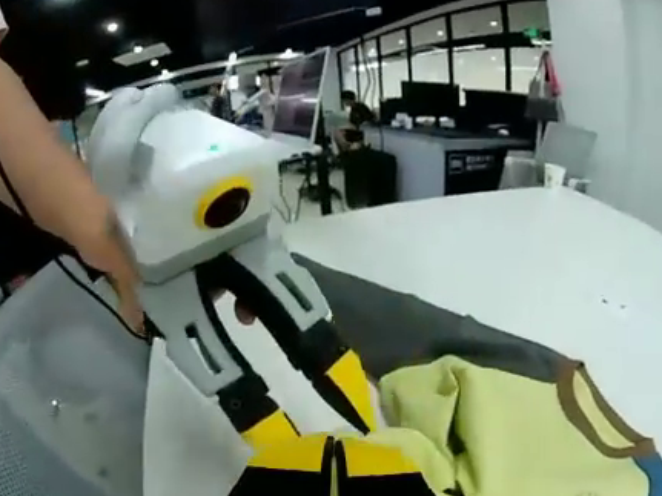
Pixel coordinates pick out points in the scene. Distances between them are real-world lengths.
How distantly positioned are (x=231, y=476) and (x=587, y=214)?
0.947 metres

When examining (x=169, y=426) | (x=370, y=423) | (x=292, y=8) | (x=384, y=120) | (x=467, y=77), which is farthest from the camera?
(x=467, y=77)

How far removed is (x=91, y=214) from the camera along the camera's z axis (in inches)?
6.19

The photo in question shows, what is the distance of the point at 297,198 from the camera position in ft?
11.090

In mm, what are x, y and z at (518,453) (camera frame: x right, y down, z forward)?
(150, 156, 186)

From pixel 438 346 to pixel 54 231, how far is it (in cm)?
36.0

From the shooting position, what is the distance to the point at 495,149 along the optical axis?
214.5cm

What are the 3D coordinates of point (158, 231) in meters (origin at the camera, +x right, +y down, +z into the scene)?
(-0.070, -0.009, 0.121)

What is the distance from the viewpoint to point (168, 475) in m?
0.195

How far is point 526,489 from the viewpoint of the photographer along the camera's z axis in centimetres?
15.8

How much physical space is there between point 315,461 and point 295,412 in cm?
20.0

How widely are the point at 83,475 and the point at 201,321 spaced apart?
19.2 cm

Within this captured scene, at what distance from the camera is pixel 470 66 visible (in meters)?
3.508

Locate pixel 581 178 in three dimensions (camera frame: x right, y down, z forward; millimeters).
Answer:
(1799, -564, 1809)

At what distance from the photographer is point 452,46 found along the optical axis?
3.668 metres

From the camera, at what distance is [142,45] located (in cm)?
365.6

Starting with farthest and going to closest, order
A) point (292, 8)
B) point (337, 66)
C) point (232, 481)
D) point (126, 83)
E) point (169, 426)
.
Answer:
point (337, 66) → point (126, 83) → point (292, 8) → point (169, 426) → point (232, 481)

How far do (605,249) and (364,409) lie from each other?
64.9 cm

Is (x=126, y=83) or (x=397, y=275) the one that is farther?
(x=126, y=83)

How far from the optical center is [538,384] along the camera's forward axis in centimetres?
24.7

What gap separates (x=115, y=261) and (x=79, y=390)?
0.173m

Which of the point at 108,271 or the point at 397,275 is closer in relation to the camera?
the point at 108,271

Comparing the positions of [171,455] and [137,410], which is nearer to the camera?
[171,455]
